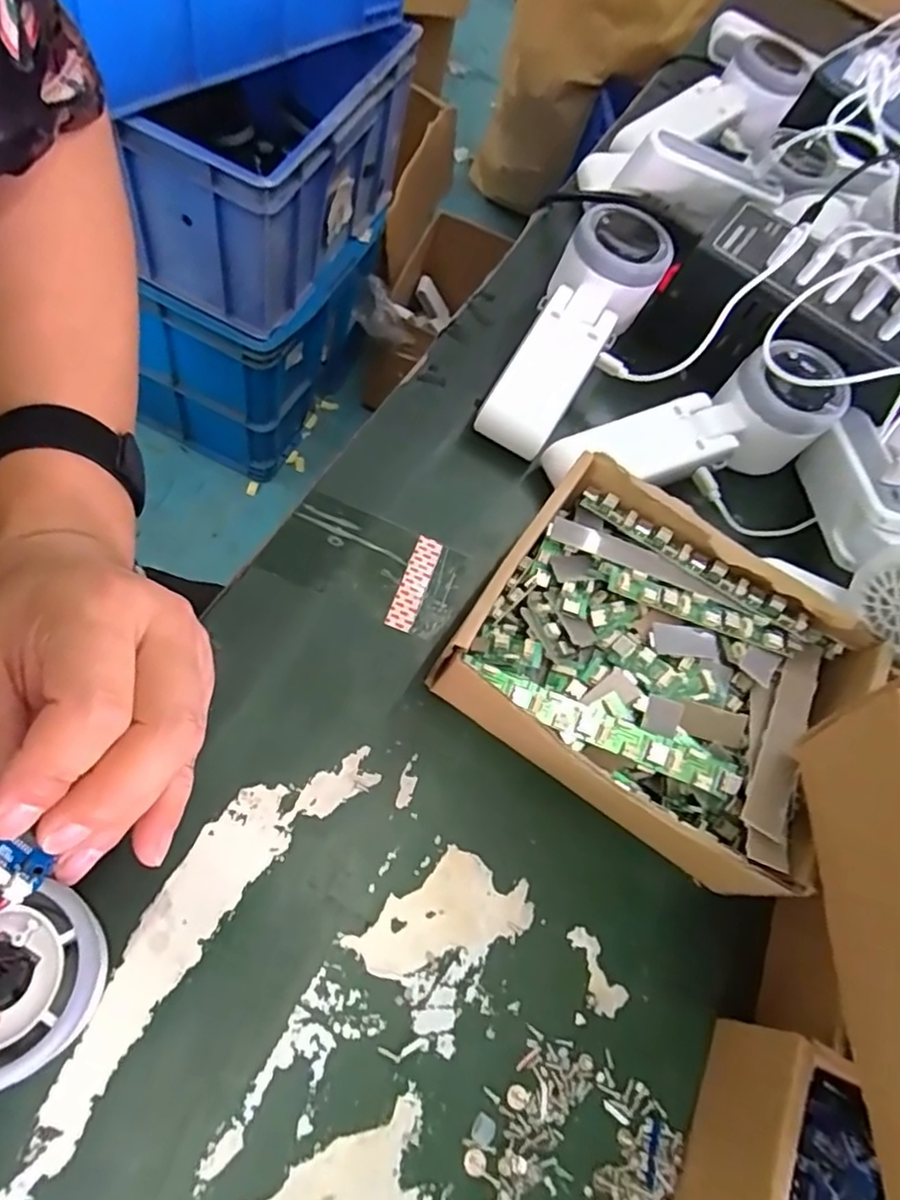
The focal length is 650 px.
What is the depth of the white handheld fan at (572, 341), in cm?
37.7
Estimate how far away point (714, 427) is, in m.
0.331
